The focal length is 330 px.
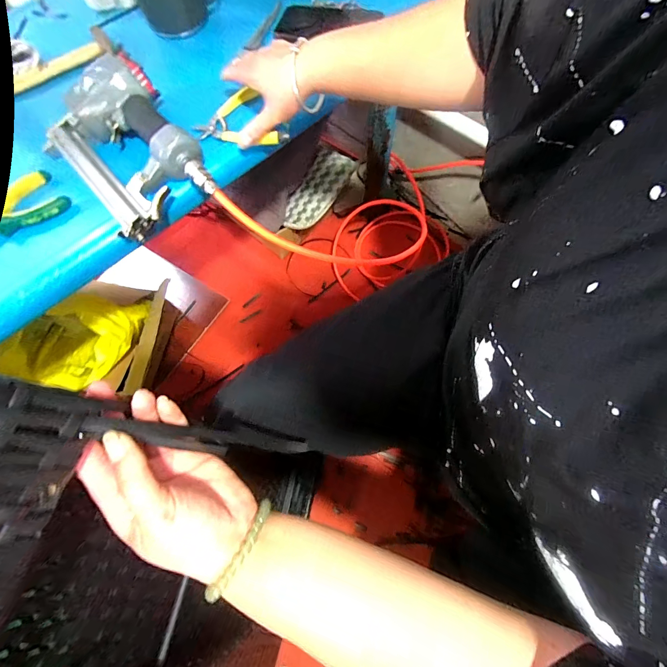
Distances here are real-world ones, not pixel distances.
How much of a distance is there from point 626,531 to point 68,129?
26.42 inches

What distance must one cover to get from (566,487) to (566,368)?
0.223 ft

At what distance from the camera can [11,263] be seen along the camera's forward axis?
15.92 inches

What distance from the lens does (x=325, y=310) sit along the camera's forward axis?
91.9 centimetres

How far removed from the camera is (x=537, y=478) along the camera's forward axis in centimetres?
20.1

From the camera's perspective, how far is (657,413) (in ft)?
0.501

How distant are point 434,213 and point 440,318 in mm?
769

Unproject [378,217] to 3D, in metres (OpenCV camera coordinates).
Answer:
(0.134, -0.348, 0.992)

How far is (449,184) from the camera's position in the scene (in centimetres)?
90.7

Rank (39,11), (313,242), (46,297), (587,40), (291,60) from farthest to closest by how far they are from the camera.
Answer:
(313,242), (39,11), (46,297), (291,60), (587,40)

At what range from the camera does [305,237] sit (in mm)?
985

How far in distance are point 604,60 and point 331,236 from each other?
861mm

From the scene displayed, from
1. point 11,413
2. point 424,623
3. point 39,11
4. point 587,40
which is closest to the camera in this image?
point 11,413

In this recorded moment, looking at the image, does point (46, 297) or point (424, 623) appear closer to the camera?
point (424, 623)

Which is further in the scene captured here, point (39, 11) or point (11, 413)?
point (39, 11)

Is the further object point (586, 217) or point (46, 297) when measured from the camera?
point (46, 297)

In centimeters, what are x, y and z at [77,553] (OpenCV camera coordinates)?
(-21.4, 18.4, 27.7)

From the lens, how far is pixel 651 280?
142mm

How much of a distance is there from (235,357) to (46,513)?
0.707 meters

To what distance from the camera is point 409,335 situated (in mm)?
361

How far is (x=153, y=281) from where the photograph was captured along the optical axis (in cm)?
100.8

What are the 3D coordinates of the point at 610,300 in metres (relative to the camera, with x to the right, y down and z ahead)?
(0.130, -0.016, 0.156)

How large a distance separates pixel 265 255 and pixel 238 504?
2.767 feet
